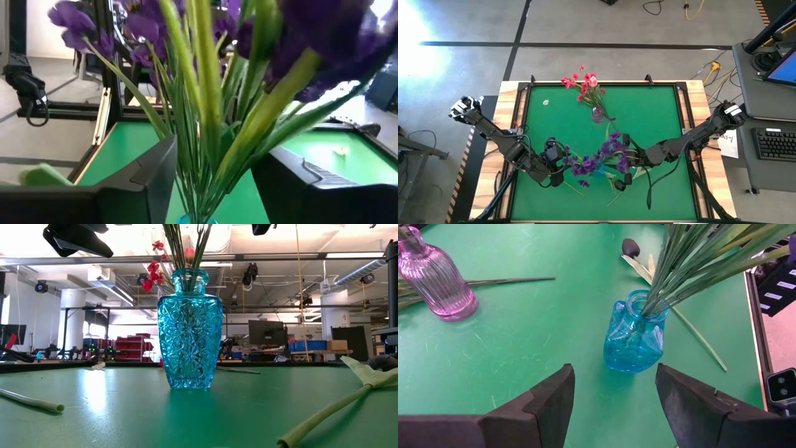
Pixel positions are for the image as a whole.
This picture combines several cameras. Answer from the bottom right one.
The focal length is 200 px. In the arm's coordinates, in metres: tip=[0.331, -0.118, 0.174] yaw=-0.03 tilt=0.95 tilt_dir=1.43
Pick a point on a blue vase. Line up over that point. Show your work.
Blue vase: pixel (634, 336)
Where the gripper would land: (585, 430)
Offset right in the image ≈ 0.040 m
Offset up in the image ≈ 0.077 m
Image right, in the arm's axes = (cos(yaw), sin(yaw)) = (cos(-0.03), sin(-0.03)) = (1.000, -0.030)
Image up, in the arm's axes = (-sin(yaw), cos(yaw)) = (0.030, 1.000)
Move = offset right × image right + offset up × image up = 0.040 × (1.000, -0.030) + 0.077 × (0.030, 1.000) = (0.042, 0.076) m
New position = tip + move = (0.331, -0.118) + (0.042, 0.076) = (0.373, -0.042) m
Distance to move = √(0.042² + 0.076²) = 0.087 m
Lined up before moving (within 0.02 m)? 0.087 ≥ 0.02, so no
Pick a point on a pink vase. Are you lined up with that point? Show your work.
Pink vase: pixel (435, 280)
Where the gripper would land: (585, 430)
Offset right in the image ≈ -0.211 m
Offset up in the image ≈ 0.164 m
Image right, in the arm's axes = (cos(yaw), sin(yaw)) = (cos(-0.03), sin(-0.03)) = (1.000, -0.030)
Image up, in the arm's axes = (-sin(yaw), cos(yaw)) = (0.030, 1.000)
Move = offset right × image right + offset up × image up = -0.211 × (1.000, -0.030) + 0.164 × (0.030, 1.000) = (-0.206, 0.170) m
New position = tip + move = (0.331, -0.118) + (-0.206, 0.170) = (0.125, 0.052) m
Distance to move = √((-0.206)² + 0.170²) = 0.267 m
Lined up (within 0.02 m)? 0.267 ≥ 0.02, so no
